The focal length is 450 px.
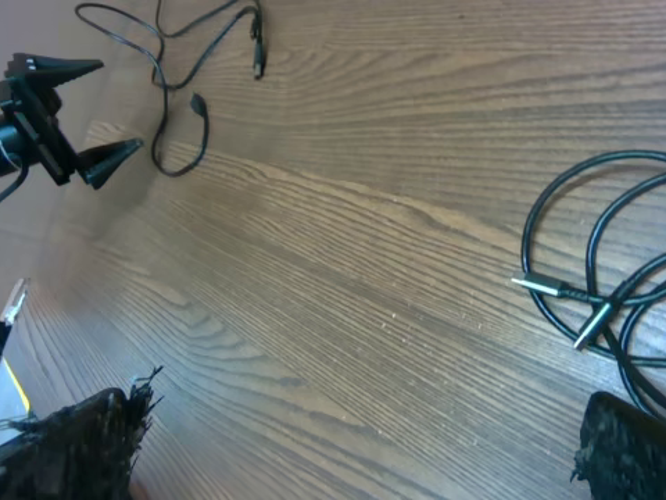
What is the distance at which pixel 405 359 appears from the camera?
1.013 ft

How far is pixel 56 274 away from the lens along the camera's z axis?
731 millimetres

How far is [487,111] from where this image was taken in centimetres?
31.0

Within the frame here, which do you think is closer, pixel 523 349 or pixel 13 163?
pixel 523 349

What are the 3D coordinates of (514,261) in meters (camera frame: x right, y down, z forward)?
(0.113, 0.007, 0.274)

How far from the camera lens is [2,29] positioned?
68.4 centimetres

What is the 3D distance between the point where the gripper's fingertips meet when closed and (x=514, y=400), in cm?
19.8

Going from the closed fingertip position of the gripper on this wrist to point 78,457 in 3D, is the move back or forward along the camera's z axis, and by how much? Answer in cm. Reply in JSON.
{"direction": "back", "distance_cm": 1.7}

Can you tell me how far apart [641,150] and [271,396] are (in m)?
0.317

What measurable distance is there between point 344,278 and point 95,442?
0.282m

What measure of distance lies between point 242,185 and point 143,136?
261 mm

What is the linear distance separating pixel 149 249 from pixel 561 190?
47.1 centimetres

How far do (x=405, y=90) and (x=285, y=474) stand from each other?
1.048 feet

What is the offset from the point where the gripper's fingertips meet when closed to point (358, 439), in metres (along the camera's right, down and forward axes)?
(0.012, 0.100, 0.224)

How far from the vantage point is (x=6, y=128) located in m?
0.464

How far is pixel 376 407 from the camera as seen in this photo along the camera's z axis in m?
0.315

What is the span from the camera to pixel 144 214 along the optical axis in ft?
1.943

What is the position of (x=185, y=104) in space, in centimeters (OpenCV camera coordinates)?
(-18.9, -18.7, 59.2)

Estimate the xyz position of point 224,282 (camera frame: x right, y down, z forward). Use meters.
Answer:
(-0.107, 0.032, 0.456)

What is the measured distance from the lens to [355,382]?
1.086 feet

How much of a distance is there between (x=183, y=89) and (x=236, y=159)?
185mm

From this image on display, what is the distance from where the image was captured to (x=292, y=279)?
1.302ft

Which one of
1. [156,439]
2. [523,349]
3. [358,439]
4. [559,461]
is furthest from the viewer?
[156,439]

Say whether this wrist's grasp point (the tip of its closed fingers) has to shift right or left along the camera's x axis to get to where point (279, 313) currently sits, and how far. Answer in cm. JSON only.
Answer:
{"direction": "left", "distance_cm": 5.3}

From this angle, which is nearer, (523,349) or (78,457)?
(78,457)

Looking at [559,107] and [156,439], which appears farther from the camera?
[156,439]

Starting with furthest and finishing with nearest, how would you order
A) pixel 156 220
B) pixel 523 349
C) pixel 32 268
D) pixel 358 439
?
pixel 32 268 > pixel 156 220 > pixel 358 439 > pixel 523 349
